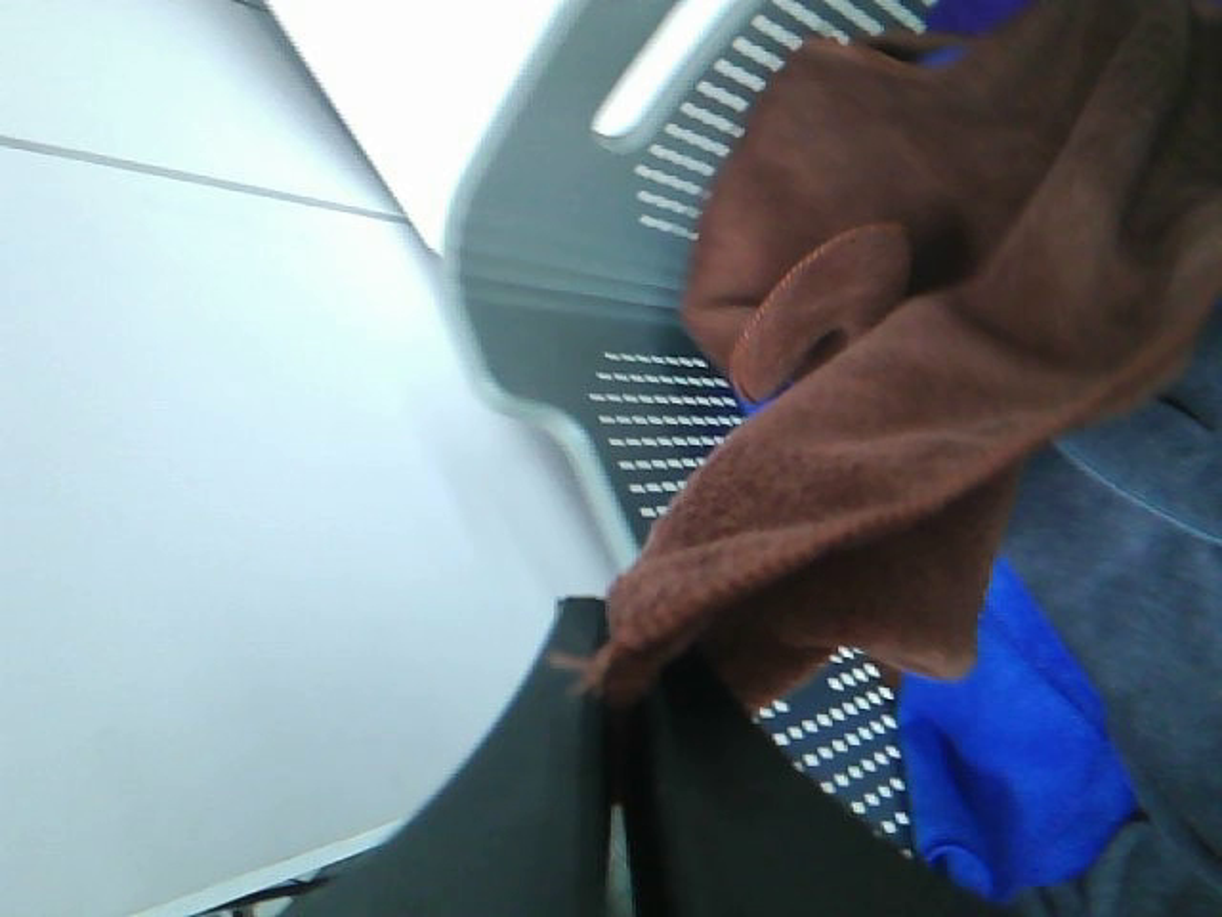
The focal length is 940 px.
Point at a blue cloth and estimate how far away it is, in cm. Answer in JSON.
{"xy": [1012, 747], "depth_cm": 35.2}
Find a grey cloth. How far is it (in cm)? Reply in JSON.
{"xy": [1127, 537], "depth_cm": 32.9}
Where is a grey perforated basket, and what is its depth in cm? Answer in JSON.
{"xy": [556, 247], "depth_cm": 39.1}
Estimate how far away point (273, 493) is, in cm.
45.1
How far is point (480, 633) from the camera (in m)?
0.47
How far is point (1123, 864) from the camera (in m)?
0.33
